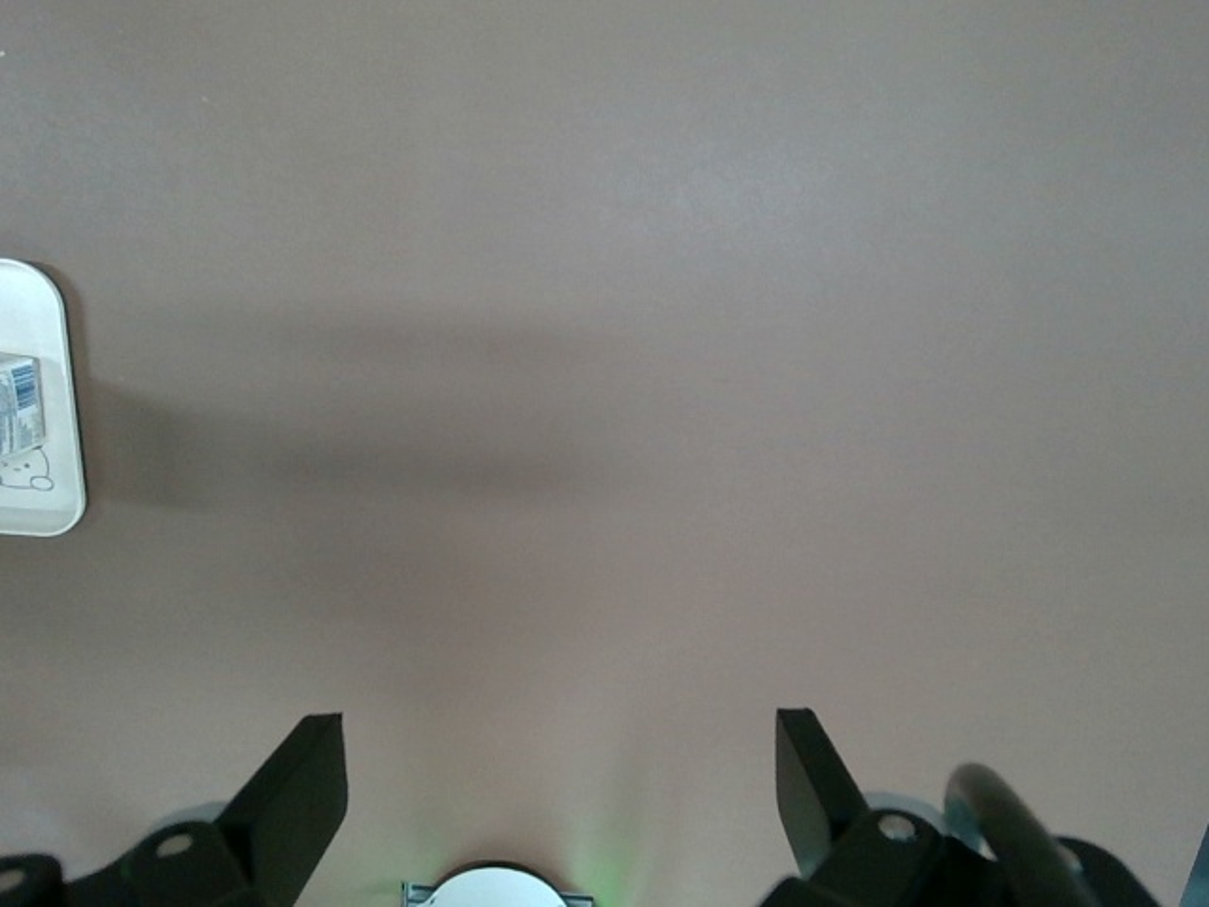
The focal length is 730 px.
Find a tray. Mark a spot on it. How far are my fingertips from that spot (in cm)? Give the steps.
Where the fingertips would meet: at (560, 722), depth ≈ 16.4 cm
Tray: at (46, 492), depth ≈ 58.9 cm
Ahead = object depth − fingertip depth = 58.9 − 16.4 = 42.5 cm
Right of the fingertips ≈ -44.7 cm
Down from the fingertips ≈ -3.1 cm
Distance = √(ahead² + right² + down²) = √(42.5² + (-44.7)² + (-3.1)²) = 61.8 cm
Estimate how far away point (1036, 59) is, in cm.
51.6
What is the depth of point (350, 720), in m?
0.658
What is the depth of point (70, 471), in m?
0.585
